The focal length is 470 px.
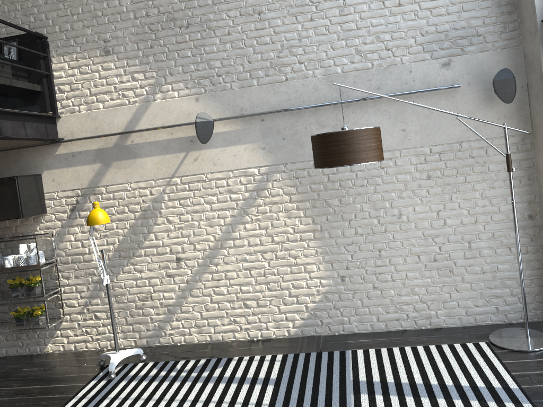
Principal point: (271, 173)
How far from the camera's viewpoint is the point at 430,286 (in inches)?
174

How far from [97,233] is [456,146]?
12.1 ft

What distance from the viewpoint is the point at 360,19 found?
4.41 m

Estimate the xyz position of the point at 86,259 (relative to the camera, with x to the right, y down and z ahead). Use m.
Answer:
(-1.95, 0.92, 4.94)

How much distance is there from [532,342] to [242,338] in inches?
102

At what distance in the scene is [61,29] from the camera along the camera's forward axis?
15.9 ft

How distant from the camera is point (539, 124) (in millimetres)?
4080

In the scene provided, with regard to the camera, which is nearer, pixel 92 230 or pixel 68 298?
pixel 92 230

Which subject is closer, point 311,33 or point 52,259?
point 311,33

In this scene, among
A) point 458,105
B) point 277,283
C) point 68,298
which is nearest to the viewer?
point 458,105

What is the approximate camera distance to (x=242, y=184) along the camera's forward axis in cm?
465

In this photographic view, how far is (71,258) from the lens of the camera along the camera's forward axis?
16.3 feet

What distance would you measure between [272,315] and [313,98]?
218 cm

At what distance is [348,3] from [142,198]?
2793 millimetres

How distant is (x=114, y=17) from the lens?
4.76 meters

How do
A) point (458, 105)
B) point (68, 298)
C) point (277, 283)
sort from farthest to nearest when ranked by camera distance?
point (68, 298)
point (277, 283)
point (458, 105)

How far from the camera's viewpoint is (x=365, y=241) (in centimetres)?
450

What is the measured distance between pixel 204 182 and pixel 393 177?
1.85 meters

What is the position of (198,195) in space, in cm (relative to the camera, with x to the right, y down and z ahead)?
(-73, 22, 472)

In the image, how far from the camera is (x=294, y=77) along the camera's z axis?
14.8 ft

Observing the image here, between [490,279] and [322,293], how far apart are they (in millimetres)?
1568

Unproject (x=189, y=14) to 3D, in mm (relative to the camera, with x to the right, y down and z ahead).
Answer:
(-811, -1574, 4643)

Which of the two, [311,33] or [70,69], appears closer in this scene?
[311,33]
